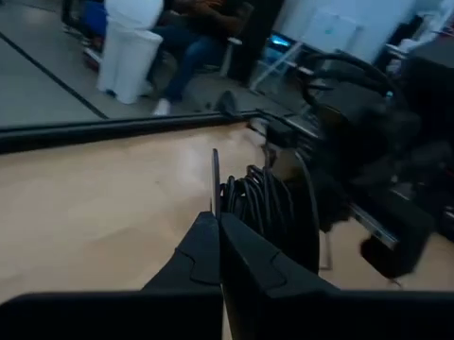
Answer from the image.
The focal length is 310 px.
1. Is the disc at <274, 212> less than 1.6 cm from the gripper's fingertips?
Nope
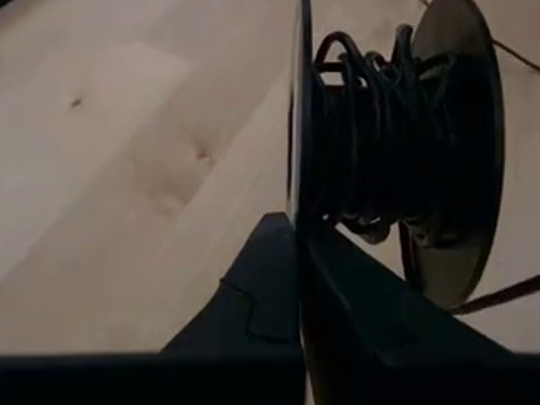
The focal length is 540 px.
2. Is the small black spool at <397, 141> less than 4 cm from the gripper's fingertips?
Yep
